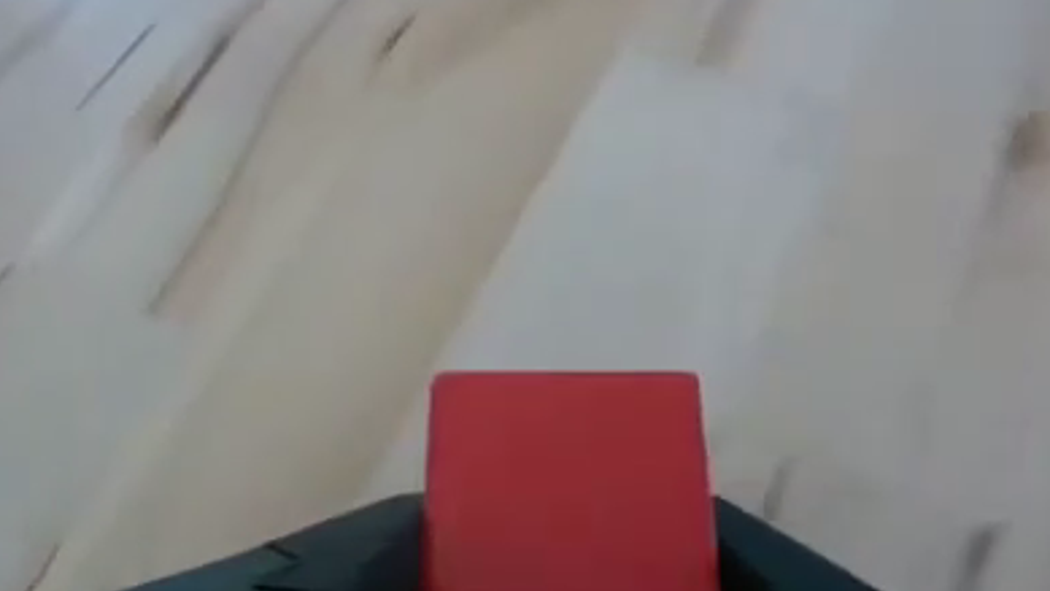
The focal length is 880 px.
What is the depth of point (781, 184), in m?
0.148
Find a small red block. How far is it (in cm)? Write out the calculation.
Position in the image: (573, 551)
Edges: (425, 526), (713, 526)
Size in the image = 713 - 425 = 288 px
Physical size ≈ 3.1 cm
Distance from the camera = focal length · physical size / size in the image = 880 · 3.1 / 288 = 9.5 cm
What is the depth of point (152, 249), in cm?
16.1
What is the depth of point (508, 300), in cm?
14.4
